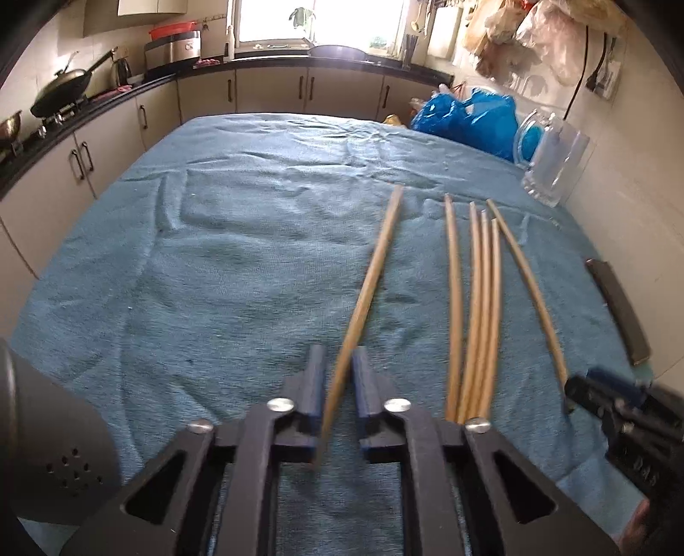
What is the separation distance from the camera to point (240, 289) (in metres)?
0.148

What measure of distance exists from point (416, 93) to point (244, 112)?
89.0 cm

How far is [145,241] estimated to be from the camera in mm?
160

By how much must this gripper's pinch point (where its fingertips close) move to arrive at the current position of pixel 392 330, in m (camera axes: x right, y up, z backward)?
(0.030, 0.009, -0.014)

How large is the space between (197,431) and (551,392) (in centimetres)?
20.4

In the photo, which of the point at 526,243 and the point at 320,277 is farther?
the point at 526,243

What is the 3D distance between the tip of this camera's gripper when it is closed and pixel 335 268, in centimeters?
5.9

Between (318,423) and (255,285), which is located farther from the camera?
(255,285)

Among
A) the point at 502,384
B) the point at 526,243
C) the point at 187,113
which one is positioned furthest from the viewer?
the point at 187,113

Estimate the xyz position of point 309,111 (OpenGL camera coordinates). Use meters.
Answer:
(-0.153, 0.885, -1.120)

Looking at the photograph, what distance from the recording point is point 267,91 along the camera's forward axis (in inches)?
39.91

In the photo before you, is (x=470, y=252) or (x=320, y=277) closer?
(x=320, y=277)

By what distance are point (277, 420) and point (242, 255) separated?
11.9 centimetres

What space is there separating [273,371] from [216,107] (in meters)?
1.495

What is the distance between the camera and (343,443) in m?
0.104

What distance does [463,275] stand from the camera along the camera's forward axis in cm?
18.1

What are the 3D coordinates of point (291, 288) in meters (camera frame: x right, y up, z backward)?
(-0.028, -0.002, -0.154)

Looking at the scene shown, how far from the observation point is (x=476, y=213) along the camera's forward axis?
23.7 cm

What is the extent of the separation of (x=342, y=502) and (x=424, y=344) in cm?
9.5

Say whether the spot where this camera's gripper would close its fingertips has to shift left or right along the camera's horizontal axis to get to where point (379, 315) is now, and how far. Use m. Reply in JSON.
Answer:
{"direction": "right", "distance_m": 0.023}

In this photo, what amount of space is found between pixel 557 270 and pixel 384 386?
0.257 metres

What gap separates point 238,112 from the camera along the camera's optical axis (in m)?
1.095

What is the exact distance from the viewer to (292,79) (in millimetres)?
973

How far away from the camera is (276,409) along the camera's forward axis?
0.077 meters

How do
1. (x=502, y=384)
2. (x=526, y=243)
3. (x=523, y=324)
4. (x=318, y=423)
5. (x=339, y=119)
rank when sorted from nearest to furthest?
(x=318, y=423), (x=502, y=384), (x=523, y=324), (x=526, y=243), (x=339, y=119)

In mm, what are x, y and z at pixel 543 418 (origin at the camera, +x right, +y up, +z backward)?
(132, -86, -115)

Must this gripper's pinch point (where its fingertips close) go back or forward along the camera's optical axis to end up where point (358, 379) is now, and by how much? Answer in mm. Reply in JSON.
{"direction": "back", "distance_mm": 34}
